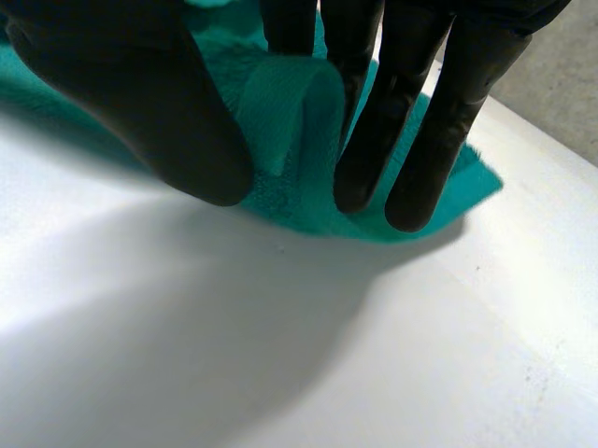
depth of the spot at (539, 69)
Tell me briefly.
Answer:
Roughly 57.9 cm from the viewpoint.
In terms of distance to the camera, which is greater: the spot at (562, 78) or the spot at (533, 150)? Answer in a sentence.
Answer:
The spot at (562, 78) is the more distant one.
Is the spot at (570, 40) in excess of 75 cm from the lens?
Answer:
no
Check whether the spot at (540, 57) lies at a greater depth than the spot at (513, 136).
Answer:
yes
